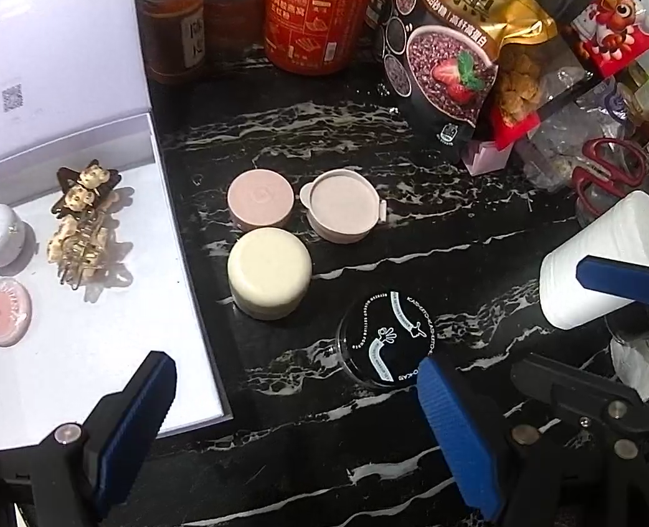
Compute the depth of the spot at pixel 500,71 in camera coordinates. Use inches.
11.7 in
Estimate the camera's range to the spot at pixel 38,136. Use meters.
0.220 m
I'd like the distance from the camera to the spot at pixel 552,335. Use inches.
12.3 in
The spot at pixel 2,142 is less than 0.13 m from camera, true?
nope
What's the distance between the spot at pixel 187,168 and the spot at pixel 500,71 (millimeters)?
299 mm
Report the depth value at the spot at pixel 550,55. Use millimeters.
257 mm
